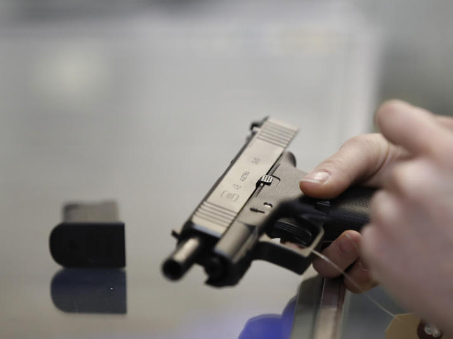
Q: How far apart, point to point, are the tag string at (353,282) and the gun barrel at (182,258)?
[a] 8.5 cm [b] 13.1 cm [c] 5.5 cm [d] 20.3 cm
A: [b] 13.1 cm
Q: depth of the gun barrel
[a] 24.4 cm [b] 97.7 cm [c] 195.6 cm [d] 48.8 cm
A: [d] 48.8 cm
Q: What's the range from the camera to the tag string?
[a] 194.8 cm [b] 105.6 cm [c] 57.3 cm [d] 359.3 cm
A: [c] 57.3 cm
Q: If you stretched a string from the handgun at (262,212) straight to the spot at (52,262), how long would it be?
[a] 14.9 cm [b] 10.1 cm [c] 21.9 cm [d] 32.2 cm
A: [a] 14.9 cm
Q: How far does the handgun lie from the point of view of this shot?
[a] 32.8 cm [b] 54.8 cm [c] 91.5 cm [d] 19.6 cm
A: [b] 54.8 cm
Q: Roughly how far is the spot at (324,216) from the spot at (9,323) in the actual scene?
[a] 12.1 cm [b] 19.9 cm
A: [b] 19.9 cm
